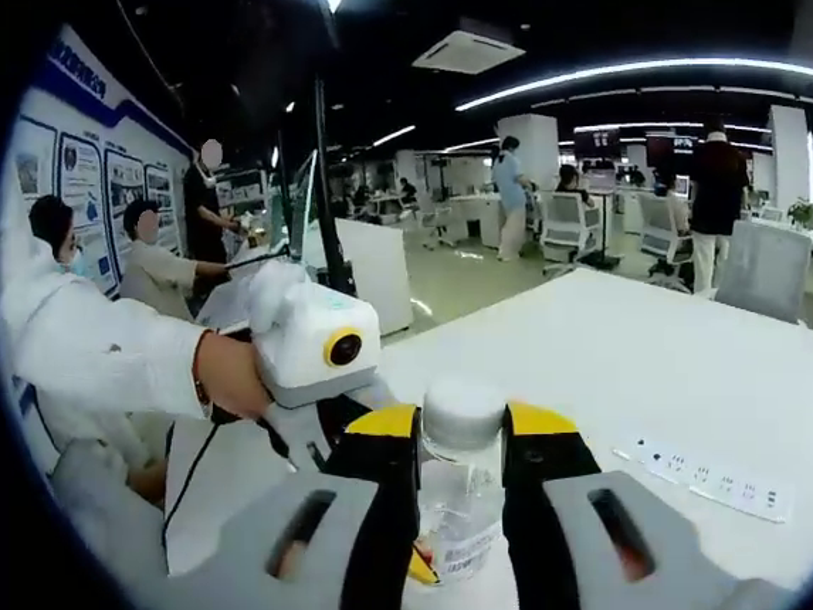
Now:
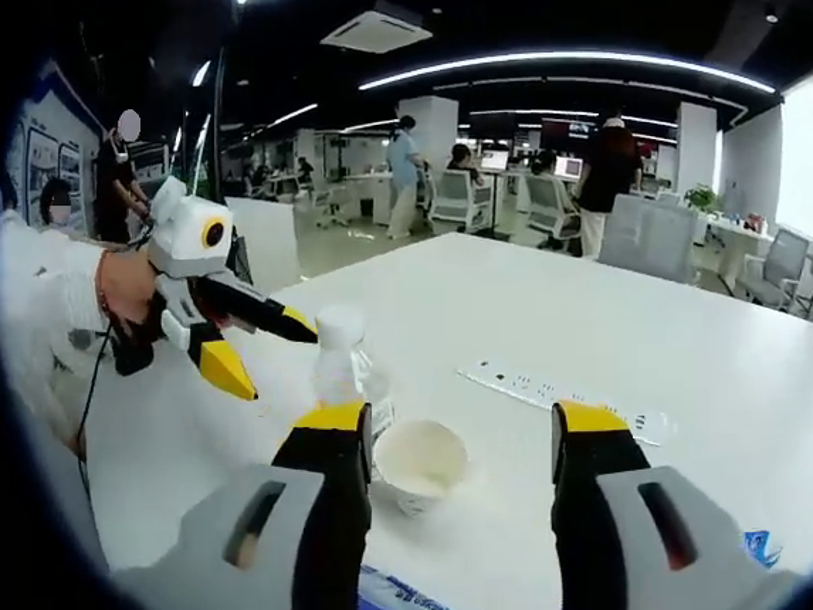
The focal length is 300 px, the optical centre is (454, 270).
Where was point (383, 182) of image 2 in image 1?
[491, 204]
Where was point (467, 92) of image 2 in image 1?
[564, 108]
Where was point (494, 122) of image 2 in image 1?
[595, 139]
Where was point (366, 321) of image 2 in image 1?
[510, 386]
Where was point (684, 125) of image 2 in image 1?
[777, 130]
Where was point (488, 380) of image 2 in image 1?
[646, 463]
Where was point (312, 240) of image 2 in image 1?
[421, 263]
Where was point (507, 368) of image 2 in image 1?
[663, 446]
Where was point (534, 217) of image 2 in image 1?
[647, 241]
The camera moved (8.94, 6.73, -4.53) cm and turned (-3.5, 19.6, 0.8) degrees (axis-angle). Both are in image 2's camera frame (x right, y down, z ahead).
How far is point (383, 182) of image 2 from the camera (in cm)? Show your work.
In image 1: (491, 204)
Lens distortion: small
Without the rotation = (491, 204) rotated by (3.5, -19.6, -0.8) degrees = (386, 183)
Parallax in x = 386 − 383 = 3 px, too small to triangulate
Depth ≈ 429.0 cm
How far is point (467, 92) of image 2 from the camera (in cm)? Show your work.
In image 1: (564, 108)
Lens distortion: too large to triangulate
Depth ≈ 534.0 cm
